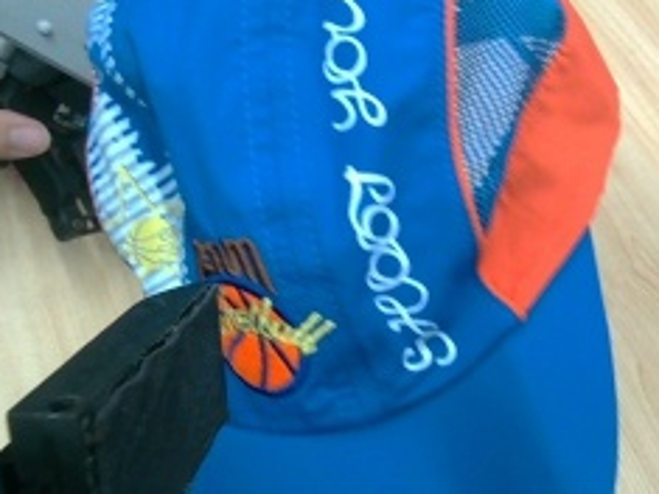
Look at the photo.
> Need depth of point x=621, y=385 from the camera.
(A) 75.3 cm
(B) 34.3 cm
(B)
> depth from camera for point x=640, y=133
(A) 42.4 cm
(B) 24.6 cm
(A)
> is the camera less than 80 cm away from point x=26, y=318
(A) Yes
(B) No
(A)
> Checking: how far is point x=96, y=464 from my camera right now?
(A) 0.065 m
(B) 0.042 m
(A)
